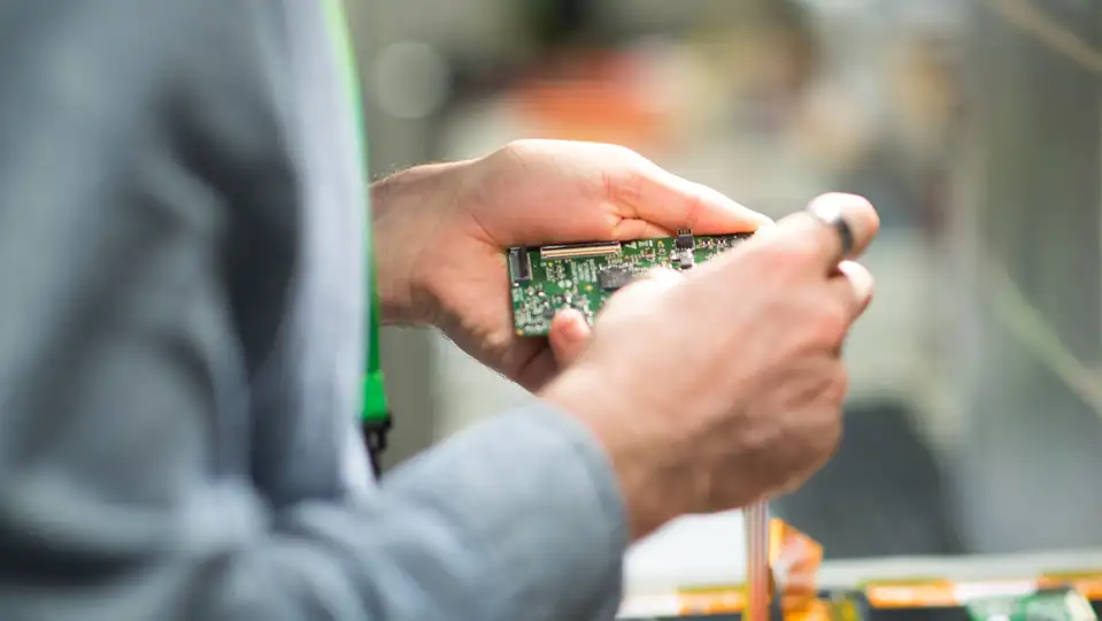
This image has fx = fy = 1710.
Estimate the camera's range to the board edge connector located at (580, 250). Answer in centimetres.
52.1 centimeters

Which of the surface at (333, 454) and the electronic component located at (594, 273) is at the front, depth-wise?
the surface at (333, 454)

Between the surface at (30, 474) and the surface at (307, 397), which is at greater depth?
the surface at (307, 397)

